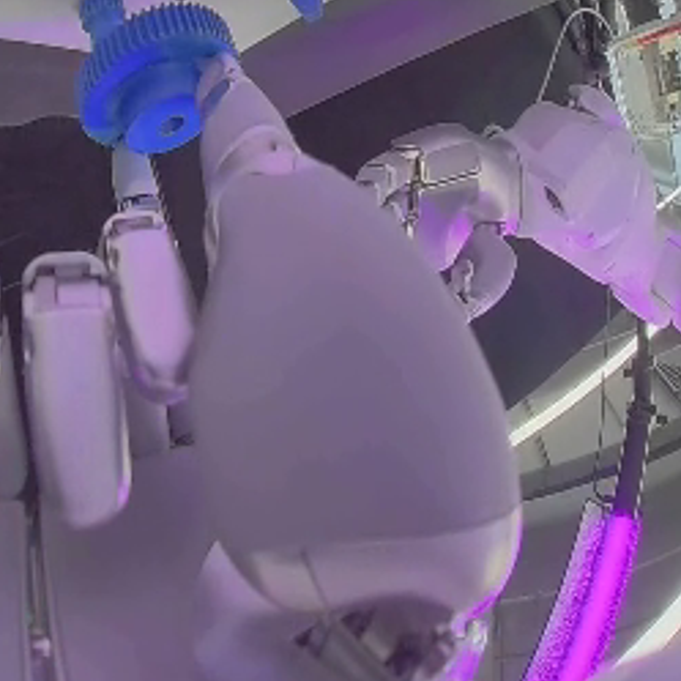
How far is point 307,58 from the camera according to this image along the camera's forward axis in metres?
0.356

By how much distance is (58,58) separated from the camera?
14.2 cm

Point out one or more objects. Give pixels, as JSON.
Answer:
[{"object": "gear", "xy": [154, 77]}]

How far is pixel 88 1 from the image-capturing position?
10.7 cm

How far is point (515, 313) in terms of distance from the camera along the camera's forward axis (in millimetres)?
1356

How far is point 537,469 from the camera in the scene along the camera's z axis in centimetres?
310.1

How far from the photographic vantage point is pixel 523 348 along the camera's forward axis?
1.419 meters

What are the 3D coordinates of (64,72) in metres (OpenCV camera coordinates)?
(-0.170, -0.132, 0.159)

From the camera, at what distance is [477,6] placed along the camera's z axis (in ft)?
1.255

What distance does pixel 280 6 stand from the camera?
0.214m

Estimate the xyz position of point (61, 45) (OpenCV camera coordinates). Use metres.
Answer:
(-0.148, -0.125, 0.131)
